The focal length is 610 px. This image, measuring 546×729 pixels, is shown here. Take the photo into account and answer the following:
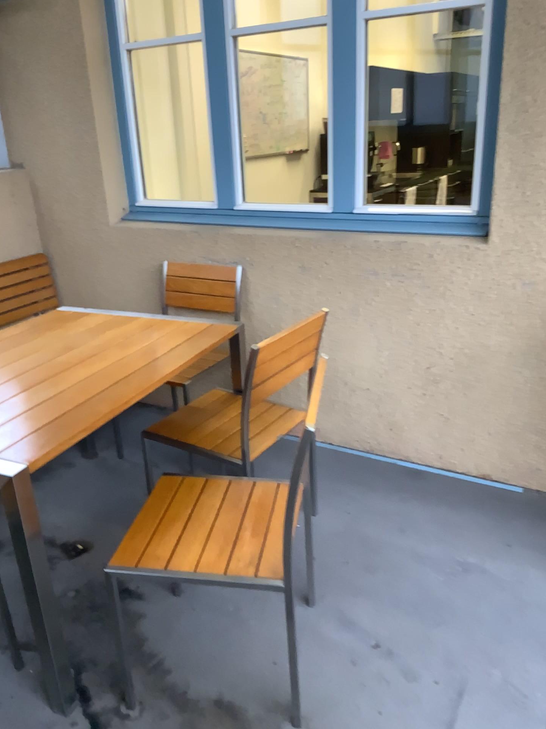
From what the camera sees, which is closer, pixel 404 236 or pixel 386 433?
pixel 404 236

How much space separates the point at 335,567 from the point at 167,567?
0.83 metres

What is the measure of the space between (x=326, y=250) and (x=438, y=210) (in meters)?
0.49

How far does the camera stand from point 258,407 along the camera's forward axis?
2.14 meters

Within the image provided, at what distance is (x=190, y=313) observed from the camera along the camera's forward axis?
3.00 metres

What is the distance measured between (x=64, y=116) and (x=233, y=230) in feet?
3.64

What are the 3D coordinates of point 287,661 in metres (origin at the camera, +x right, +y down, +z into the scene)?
(0.04, 0.85, 1.76)

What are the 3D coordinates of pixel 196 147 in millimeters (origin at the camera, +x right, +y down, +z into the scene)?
(-498, -1400, 3932)

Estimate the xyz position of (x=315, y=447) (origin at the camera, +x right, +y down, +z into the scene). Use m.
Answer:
(0.21, 0.40, 2.94)

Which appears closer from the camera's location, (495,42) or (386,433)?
(495,42)

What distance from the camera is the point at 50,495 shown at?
104 inches

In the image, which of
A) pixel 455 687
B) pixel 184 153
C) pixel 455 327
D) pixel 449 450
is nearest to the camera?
pixel 455 687

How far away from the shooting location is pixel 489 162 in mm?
2181

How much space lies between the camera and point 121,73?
304cm

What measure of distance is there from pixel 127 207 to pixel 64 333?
1122 mm

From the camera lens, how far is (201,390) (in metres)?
3.21

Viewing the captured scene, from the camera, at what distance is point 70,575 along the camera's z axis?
83.0 inches

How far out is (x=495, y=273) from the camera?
7.52ft

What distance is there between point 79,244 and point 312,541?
2086mm

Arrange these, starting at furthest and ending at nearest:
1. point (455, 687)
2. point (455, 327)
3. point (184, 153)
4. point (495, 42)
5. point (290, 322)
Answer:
point (184, 153), point (290, 322), point (455, 327), point (495, 42), point (455, 687)

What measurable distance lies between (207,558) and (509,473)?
153cm

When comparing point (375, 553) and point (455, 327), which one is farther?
point (455, 327)

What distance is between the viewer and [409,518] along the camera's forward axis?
237 cm
